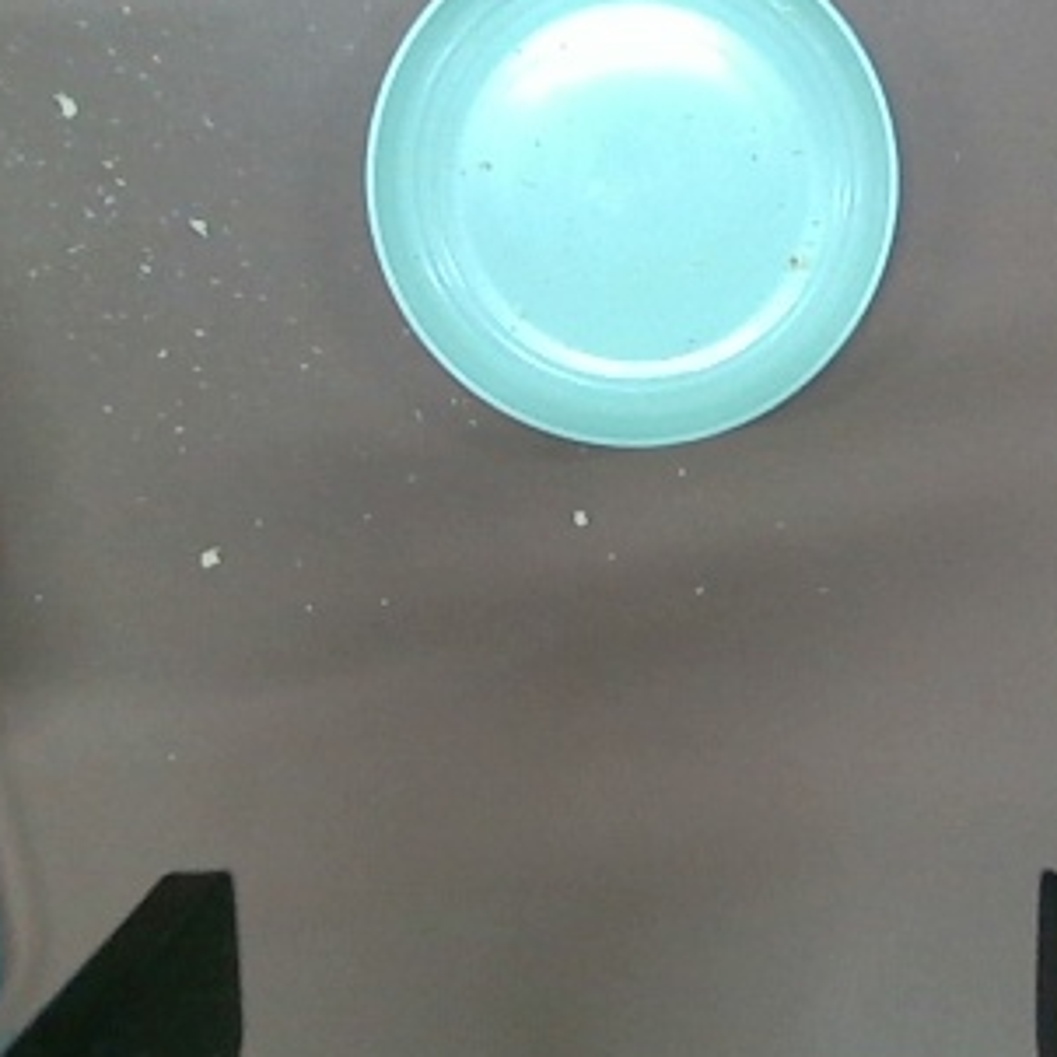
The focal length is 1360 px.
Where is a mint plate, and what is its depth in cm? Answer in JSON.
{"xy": [635, 180], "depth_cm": 52.4}
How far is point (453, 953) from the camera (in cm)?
59.0
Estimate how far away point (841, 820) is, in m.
0.59
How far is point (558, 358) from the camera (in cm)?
53.4
